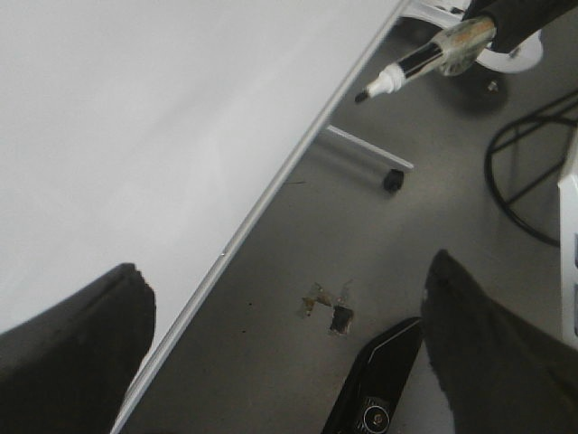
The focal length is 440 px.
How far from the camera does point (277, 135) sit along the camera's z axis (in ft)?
1.675

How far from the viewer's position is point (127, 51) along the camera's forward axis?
0.353 metres

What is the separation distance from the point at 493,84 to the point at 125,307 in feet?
5.357

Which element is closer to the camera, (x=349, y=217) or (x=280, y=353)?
(x=280, y=353)

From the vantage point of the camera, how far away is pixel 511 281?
1191 mm

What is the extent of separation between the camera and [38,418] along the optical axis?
70 millimetres

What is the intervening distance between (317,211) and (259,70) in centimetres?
80.0

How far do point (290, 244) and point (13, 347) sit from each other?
3.695ft

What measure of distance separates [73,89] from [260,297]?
2.846 feet

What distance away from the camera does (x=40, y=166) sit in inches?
12.41

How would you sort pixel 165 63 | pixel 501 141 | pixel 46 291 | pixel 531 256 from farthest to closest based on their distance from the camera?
pixel 501 141 > pixel 531 256 > pixel 165 63 > pixel 46 291

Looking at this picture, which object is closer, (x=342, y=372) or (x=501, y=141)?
(x=342, y=372)

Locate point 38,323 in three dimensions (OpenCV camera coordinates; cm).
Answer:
(-4.5, 2.2, 7.9)

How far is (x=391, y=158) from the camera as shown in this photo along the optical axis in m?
1.229

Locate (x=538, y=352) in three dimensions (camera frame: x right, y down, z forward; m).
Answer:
(0.040, 0.025, 0.072)

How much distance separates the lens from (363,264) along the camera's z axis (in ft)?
3.874

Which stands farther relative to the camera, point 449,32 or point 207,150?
point 207,150

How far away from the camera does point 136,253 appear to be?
1.272ft

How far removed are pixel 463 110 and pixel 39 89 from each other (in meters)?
1.370

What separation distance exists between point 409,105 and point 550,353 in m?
1.441

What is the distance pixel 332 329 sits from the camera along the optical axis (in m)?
1.096

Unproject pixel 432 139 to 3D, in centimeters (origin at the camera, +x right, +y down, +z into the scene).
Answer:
(44.3, -17.8, 138.2)

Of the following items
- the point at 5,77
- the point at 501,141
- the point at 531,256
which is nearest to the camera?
the point at 5,77
